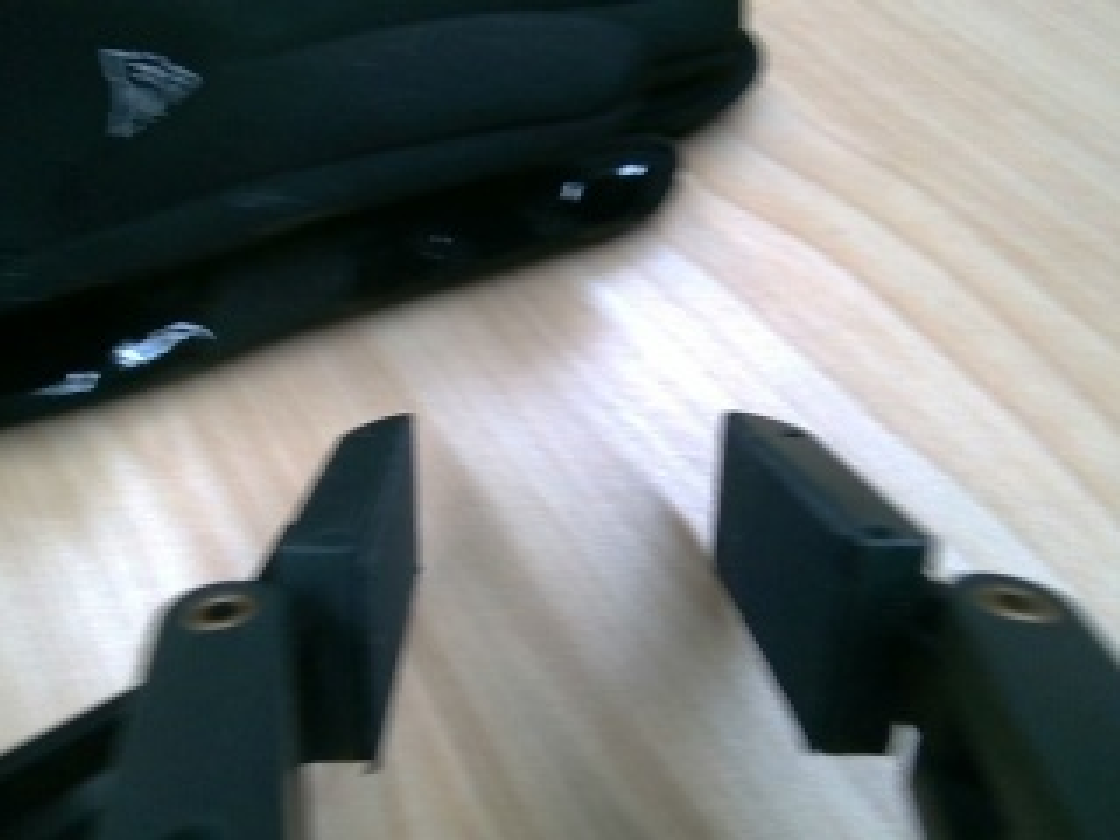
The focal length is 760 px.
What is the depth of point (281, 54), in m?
0.116
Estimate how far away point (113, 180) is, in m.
0.115
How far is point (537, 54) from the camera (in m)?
0.123
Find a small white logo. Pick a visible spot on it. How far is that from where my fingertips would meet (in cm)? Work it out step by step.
Where the fingertips would meet: pixel (562, 464), depth: about 11.2 cm
Small white logo: pixel (152, 82), depth: about 11.5 cm
Ahead = object depth - fingertip depth = 11.5 - 11.2 = 0.3 cm
Right of the fingertips: about -6.2 cm
Down from the fingertips: about -5.8 cm
Total distance = sqrt(ahead^2 + right^2 + down^2) = sqrt(0.3^2 + (-6.2)^2 + (-5.8)^2) = 8.5 cm
